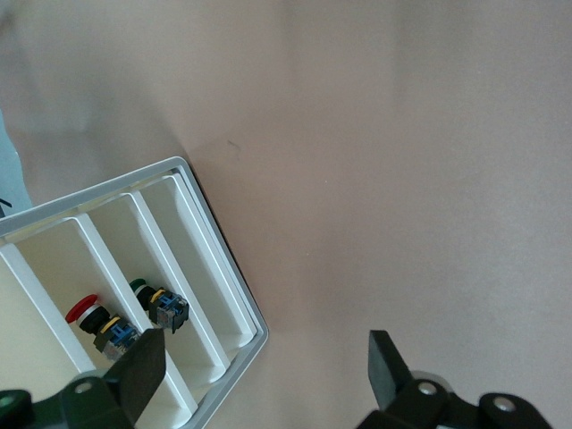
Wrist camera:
**Question:** Could you estimate how far the spot at pixel (72, 109) is from the camera? Measure in millimeters. No need to be exact.
**Answer:** Roughly 521 millimetres.

**Question:** What distance separates the button at (86, 310) from the camera? Measure in millimeters. No need to be exact.
**Answer:** Roughly 368 millimetres.

**Question:** Which is closer to the camera if you compare the spot at pixel (536, 118) and the spot at pixel (349, 192)?
**Answer:** The spot at pixel (536, 118).

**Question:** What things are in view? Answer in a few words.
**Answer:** A divided tray, two push buttons, black gripper fingers

**Question:** In this picture, how far from the camera is the spot at pixel (239, 23)? Measure in millimeters. No need to be exact.
**Answer:** Roughly 353 millimetres.

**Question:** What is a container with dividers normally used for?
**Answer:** It is used to keep small items sorted and separate.

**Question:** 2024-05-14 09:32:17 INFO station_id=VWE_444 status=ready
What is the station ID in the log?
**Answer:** The station ID is VWE_444.

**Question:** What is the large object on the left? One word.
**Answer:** Tray

